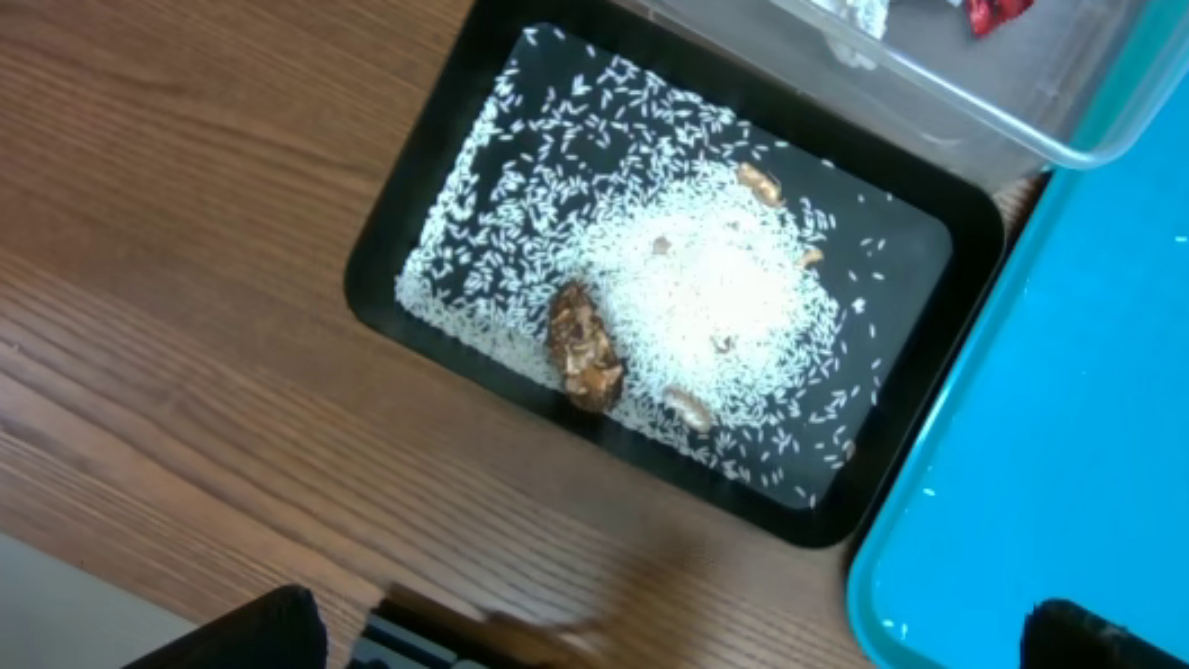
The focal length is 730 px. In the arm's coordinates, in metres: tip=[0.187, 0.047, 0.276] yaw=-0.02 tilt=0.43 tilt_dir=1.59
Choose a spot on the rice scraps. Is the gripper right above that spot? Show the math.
Rice scraps: at (708, 300)
Spot straight below the gripper: (683, 421)
Error right in the picture ≈ 0.013 m
Error up in the picture ≈ 0.062 m
Picture right, in the arm's axes = (cos(yaw), sin(yaw)) = (cos(-0.02), sin(-0.02)) = (1.000, -0.020)
Picture up, in the arm's axes = (-sin(yaw), cos(yaw)) = (0.020, 1.000)
Move = error right × picture right + error up × picture up = 0.013 × (1.000, -0.020) + 0.062 × (0.020, 1.000) = (0.014, 0.062) m
New position = tip + move = (0.187, 0.047) + (0.014, 0.062) = (0.201, 0.109) m
Distance to move = √(0.014² + 0.062²) = 0.064 m
Lined up (within 0.02 m)? 0.064 ≥ 0.02, so no
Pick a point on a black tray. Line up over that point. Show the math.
Black tray: at (383, 280)
Spot straight below the gripper: (683, 421)
Error right in the picture ≈ -0.153 m
Error up in the picture ≈ 0.071 m
Picture right, in the arm's axes = (cos(yaw), sin(yaw)) = (cos(-0.02), sin(-0.02)) = (1.000, -0.020)
Picture up, in the arm's axes = (-sin(yaw), cos(yaw)) = (0.020, 1.000)
Move = error right × picture right + error up × picture up = -0.153 × (1.000, -0.020) + 0.071 × (0.020, 1.000) = (-0.152, 0.074) m
New position = tip + move = (0.187, 0.047) + (-0.152, 0.074) = (0.035, 0.121) m
Distance to move = √((-0.152)² + 0.074²) = 0.169 m
Lined up before moving (within 0.02 m)? 0.169 ≥ 0.02, so no
